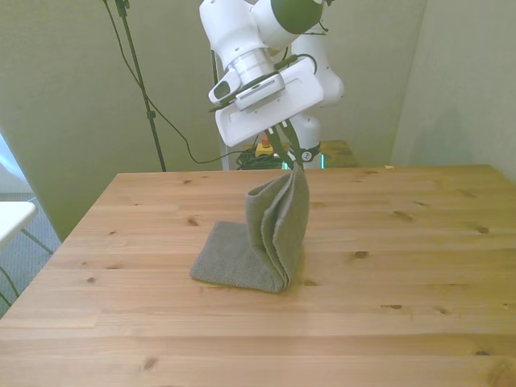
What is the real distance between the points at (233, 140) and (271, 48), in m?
0.192
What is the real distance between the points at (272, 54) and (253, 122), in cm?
15.9
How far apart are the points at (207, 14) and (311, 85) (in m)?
0.213
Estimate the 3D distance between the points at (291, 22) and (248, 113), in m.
0.168
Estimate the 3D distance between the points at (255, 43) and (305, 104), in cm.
13.3
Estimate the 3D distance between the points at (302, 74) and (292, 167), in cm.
16.2
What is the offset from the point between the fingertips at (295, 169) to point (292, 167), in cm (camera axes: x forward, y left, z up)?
-1.1, 0.7, 0.4
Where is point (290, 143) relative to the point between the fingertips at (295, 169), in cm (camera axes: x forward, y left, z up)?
-1.8, 1.1, 4.6
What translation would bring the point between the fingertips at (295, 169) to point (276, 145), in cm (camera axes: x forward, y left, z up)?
-1.4, 3.6, 4.3
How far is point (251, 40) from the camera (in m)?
0.537
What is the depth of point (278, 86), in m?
0.560
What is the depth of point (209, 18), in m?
0.537
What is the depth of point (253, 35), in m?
0.543
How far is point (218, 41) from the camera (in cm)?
54.2
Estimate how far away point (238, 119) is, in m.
0.577
